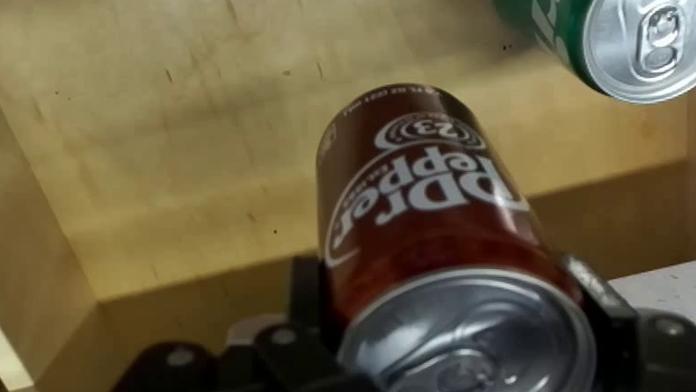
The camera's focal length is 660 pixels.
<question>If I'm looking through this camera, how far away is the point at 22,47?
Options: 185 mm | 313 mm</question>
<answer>313 mm</answer>
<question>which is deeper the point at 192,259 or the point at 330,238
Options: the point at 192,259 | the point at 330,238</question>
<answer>the point at 192,259</answer>
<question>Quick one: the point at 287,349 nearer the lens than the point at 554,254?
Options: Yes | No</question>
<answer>Yes</answer>
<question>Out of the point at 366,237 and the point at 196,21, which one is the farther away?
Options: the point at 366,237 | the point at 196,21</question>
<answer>the point at 196,21</answer>
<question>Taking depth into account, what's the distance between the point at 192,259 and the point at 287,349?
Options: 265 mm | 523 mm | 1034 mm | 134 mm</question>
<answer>265 mm</answer>
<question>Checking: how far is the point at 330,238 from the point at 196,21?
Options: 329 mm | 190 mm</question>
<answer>190 mm</answer>
